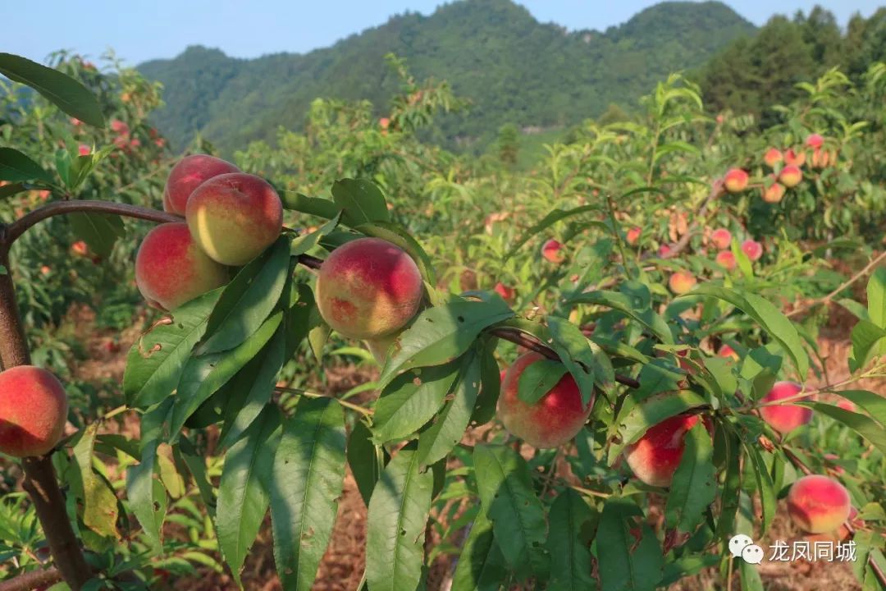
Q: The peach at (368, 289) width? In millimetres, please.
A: 69 millimetres
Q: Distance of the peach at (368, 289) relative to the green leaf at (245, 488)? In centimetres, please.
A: 14.9 centimetres
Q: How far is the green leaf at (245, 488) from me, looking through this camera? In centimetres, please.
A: 47.2 centimetres
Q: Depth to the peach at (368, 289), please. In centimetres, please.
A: 47.1 centimetres
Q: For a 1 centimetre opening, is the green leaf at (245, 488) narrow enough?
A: no
